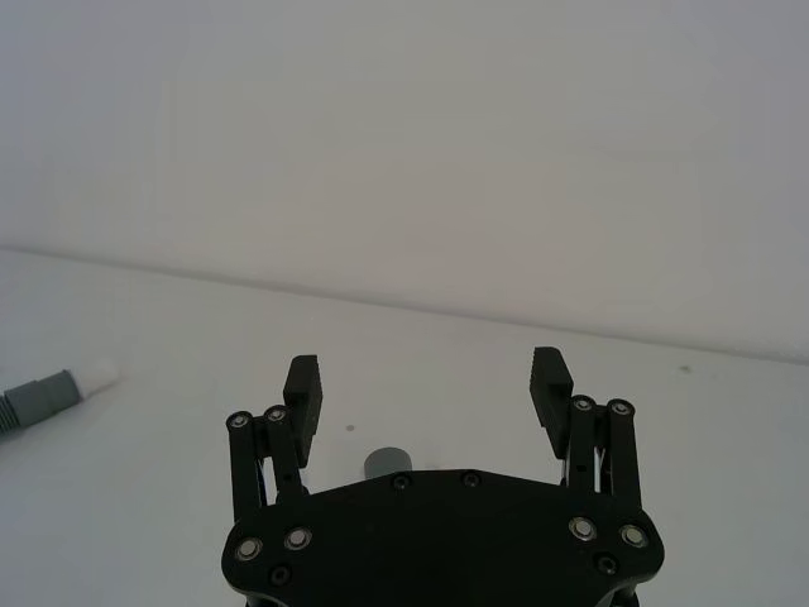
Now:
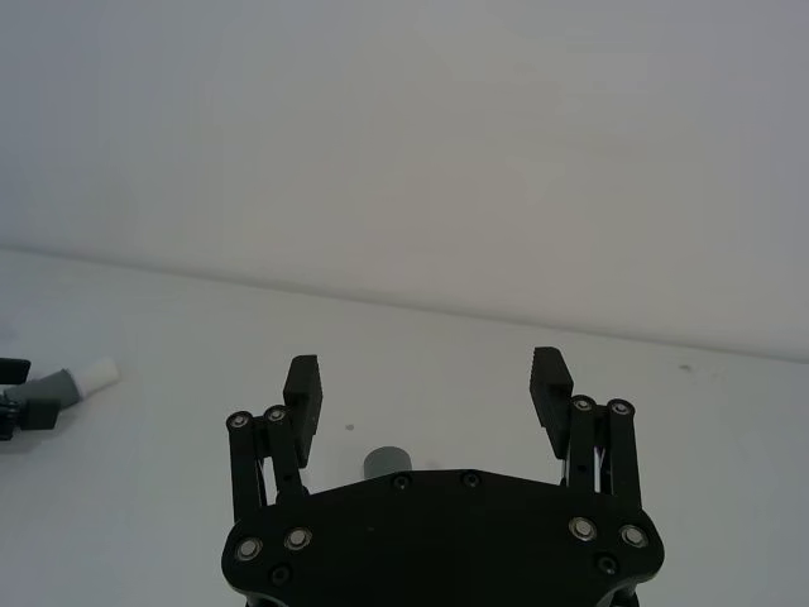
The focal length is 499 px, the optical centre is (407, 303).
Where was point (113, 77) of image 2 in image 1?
[113, 79]
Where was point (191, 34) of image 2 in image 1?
[191, 36]
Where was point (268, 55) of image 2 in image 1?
[268, 56]
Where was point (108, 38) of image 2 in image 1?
[108, 40]
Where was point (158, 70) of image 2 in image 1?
[159, 72]
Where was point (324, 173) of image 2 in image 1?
[323, 174]
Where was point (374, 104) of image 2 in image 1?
[374, 105]
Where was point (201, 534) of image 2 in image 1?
[200, 533]
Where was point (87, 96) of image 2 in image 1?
[88, 98]
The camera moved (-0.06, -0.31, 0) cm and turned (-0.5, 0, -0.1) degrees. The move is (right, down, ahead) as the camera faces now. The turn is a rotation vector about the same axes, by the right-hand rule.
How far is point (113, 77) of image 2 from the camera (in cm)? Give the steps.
Match in image 1: (113, 79)
Lens distortion: small
Corrected for the turn = (113, 79) rotated by (0.5, 0, 0.1) degrees = (112, 73)
Disparity in y = 73 − 77 = -4 px, too small to triangulate
Depth by eye ≈ 42.6 cm
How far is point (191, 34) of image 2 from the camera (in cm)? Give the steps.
Match in image 1: (191, 36)
Lens distortion: small
Corrected for the turn = (191, 36) rotated by (0.5, 0, 0.1) degrees = (190, 30)
Disparity in y = 30 − 34 = -4 px, too small to triangulate
Depth by eye ≈ 40.0 cm
